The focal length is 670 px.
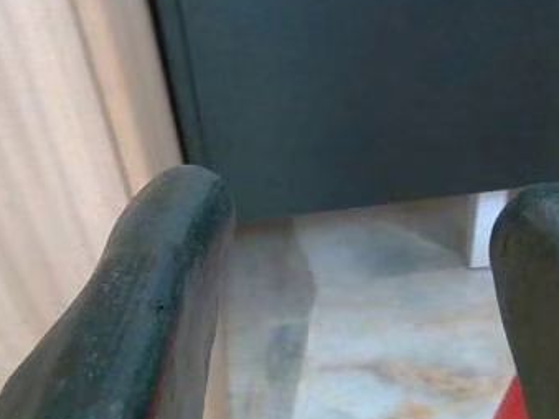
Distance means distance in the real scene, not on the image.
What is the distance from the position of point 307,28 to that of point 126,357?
570 millimetres

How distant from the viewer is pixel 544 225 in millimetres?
88

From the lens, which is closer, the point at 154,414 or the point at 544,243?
the point at 154,414

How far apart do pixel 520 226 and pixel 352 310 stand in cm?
85.7

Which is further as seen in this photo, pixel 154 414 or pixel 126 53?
pixel 126 53

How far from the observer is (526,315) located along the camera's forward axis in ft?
0.310

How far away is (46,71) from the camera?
41.9 cm

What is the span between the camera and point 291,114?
658 mm

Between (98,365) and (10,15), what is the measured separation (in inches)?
15.06

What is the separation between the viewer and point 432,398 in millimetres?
815

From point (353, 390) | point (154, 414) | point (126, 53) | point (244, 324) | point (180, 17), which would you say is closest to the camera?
point (154, 414)

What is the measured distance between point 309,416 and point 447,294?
27.2cm

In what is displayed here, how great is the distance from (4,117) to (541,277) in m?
0.415

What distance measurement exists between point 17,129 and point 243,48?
0.234 metres

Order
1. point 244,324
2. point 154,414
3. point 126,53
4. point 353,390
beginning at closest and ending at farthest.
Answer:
point 154,414
point 126,53
point 353,390
point 244,324

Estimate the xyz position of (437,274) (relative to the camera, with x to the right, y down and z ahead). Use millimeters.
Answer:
(229, 94, 974)

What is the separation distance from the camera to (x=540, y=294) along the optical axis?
88 millimetres

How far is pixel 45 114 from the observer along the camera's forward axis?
438mm

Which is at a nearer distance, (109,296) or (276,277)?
(109,296)

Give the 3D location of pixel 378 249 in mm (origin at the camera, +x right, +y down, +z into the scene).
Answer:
(150, 61, 1027)

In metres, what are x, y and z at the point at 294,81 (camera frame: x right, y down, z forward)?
(0.013, -0.122, 0.635)

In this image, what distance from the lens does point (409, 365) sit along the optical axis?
2.811ft

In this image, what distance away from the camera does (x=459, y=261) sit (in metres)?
0.991
